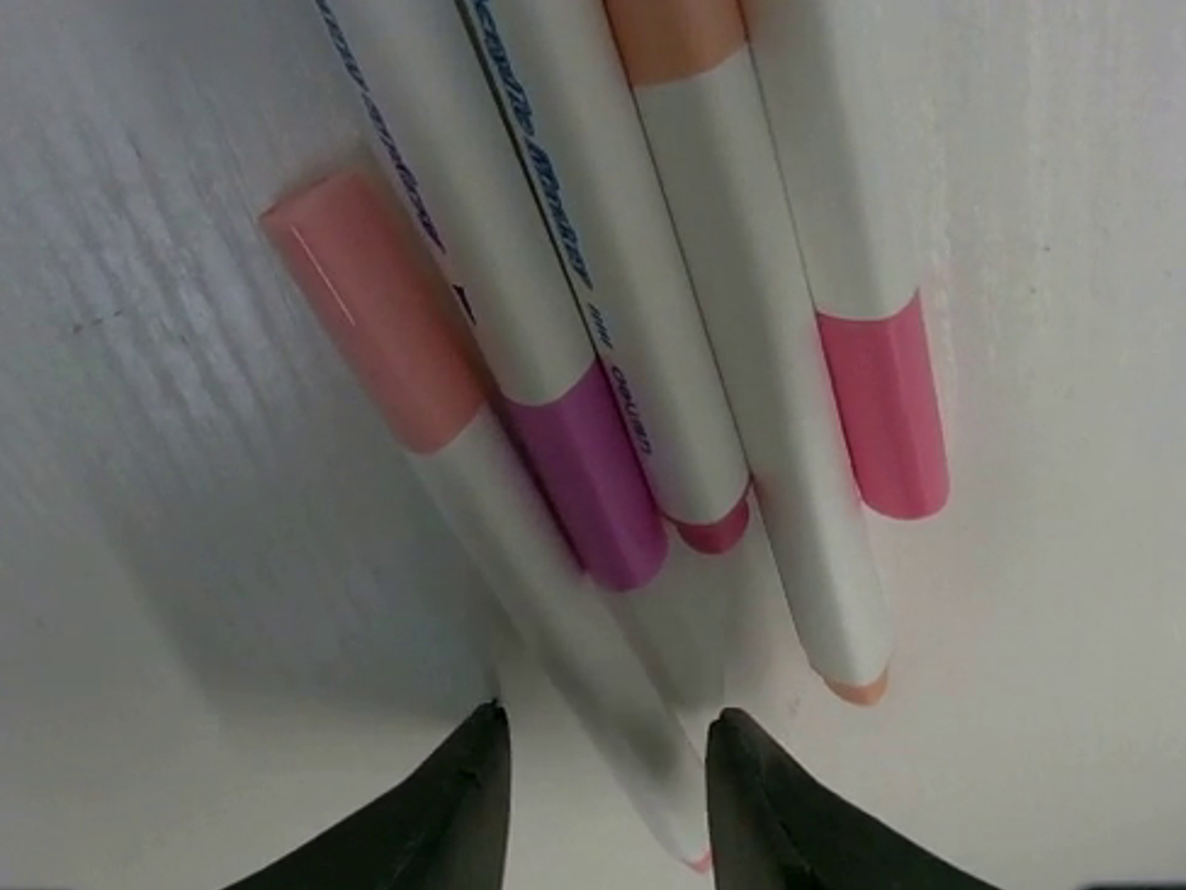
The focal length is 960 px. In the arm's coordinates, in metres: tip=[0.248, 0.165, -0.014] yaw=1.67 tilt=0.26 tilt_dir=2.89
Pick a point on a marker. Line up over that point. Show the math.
Marker: at (681, 42)
Spot straight below the gripper: (606, 723)
Offset right in the image ≈ 0.008 m
Offset up in the image ≈ 0.094 m
Image right, in the arm's axes = (cos(yaw), sin(yaw)) = (cos(1.67), sin(1.67)) = (-0.099, 0.995)
Image up, in the arm's axes = (-sin(yaw), cos(yaw)) = (-0.995, -0.099)
Move = offset right × image right + offset up × image up = 0.008 × (-0.099, 0.995) + 0.094 × (-0.995, -0.099) = (-0.094, -0.001) m
New position = tip + move = (0.248, 0.165) + (-0.094, -0.001) = (0.154, 0.164) m
Distance to move = √((-0.094)² + (-0.001)²) = 0.094 m
Already lined up (within 0.02 m)? 0.094 ≥ 0.02, so no
